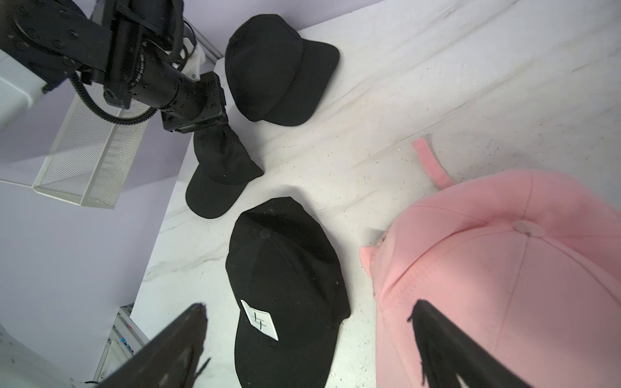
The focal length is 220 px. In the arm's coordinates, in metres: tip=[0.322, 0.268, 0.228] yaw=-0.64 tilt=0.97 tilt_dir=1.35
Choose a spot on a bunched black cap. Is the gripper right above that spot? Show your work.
Bunched black cap: pixel (218, 174)
Spot straight below the gripper: (376, 301)
Gap right in the image ≈ -0.287 m
Gap up in the image ≈ 0.196 m
Image right, in the arm's axes = (cos(yaw), sin(yaw)) = (cos(-0.64), sin(-0.64)) = (0.802, -0.597)
Image up, in the arm's axes = (-sin(yaw), cos(yaw)) = (0.597, 0.802)
Move = gap right × image right + gap up × image up = -0.287 × (0.802, -0.597) + 0.196 × (0.597, 0.802) = (-0.113, 0.329) m
Goal = tip + move = (0.322, 0.268) + (-0.113, 0.329) = (0.209, 0.597) m
Length of the move = √((-0.113)² + 0.329²) = 0.348 m
Lined up (within 0.02 m)? 0.348 ≥ 0.02, so no
